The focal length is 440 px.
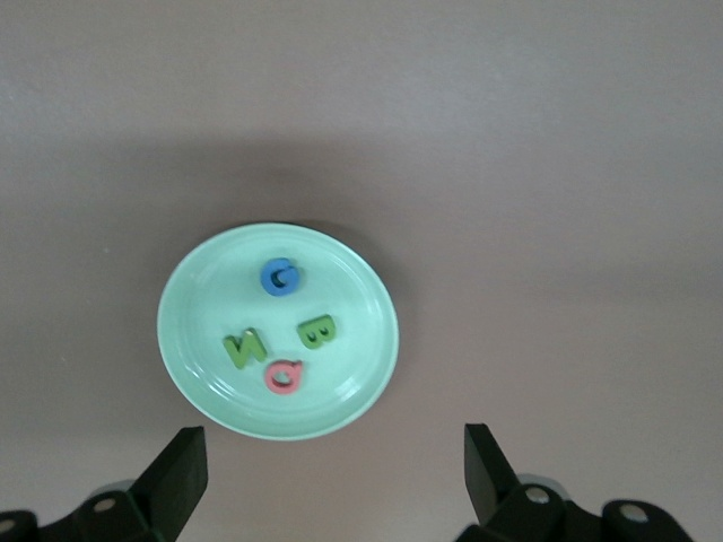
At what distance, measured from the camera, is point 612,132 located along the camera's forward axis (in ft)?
1.115

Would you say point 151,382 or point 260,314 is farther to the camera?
point 151,382

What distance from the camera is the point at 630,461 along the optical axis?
1.436 ft

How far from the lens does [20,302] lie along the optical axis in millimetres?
377

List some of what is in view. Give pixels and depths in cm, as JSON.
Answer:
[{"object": "red letter", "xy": [282, 376], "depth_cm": 39.6}]

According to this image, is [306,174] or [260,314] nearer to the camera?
[306,174]

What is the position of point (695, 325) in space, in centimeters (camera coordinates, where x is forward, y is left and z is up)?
(39.1, -30.0, -4.8)

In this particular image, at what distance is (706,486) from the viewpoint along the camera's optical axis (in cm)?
44.7

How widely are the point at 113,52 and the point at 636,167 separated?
41.3cm

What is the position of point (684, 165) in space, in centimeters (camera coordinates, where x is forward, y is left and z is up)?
(34.8, -25.7, 8.6)

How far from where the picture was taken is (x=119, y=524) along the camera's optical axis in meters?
0.096

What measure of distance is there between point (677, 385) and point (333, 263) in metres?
0.345

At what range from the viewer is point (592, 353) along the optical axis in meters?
0.399

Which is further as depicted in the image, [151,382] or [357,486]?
[357,486]

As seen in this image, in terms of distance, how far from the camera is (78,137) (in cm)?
33.7

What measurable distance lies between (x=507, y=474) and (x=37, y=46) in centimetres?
40.8

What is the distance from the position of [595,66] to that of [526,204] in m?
0.112

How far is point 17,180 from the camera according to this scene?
34.6 centimetres
